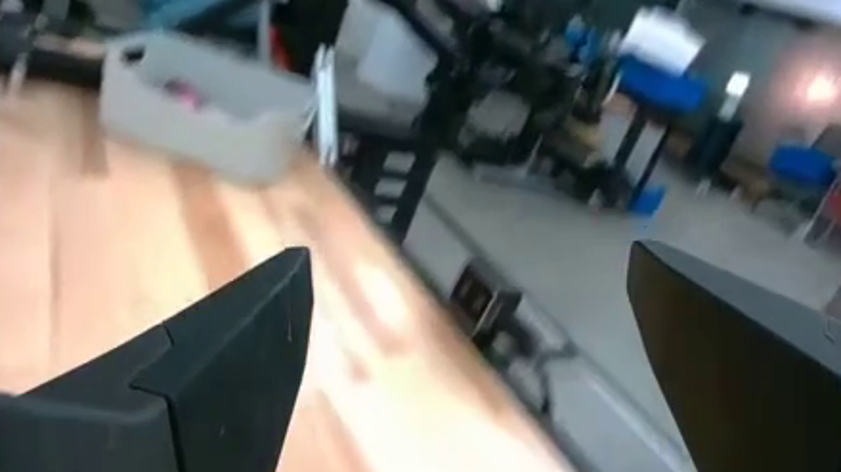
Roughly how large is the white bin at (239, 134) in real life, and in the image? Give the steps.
Actual span ≈ 18.7 cm
Edges: (104, 68), (301, 142)
Span in the image = √((301 − 104)² + (142 − 68)²) = 210 px
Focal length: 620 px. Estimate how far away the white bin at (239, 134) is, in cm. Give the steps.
Depth = focal length × actual span / span in the image = 620 × 18.7 / 210 = 55.2 cm
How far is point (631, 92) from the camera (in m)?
3.928
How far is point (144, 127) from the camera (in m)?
0.565
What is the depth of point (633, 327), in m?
2.645
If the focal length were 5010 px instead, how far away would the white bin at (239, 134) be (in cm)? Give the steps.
Depth = focal length × actual span / span in the image = 5010 × 18.7 / 210 = 446.1 cm
